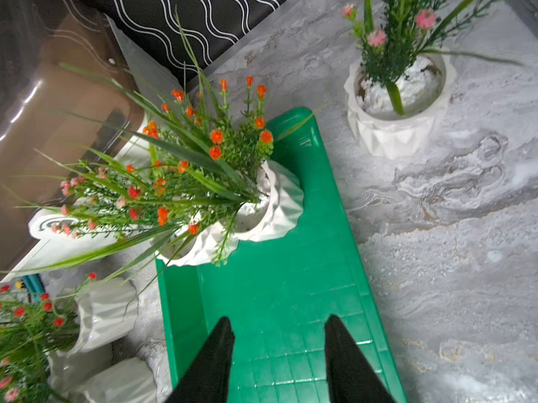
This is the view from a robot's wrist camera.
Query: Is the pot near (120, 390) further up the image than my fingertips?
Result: no
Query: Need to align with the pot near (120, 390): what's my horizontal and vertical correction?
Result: left: 22 cm, down: 28 cm
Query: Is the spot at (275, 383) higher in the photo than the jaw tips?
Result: no
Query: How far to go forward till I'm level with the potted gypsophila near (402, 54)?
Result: 13 cm
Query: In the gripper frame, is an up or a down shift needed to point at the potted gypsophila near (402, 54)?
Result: up
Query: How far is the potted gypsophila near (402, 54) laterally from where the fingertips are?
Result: right: 8 cm
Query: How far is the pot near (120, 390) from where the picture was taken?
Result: 33 cm
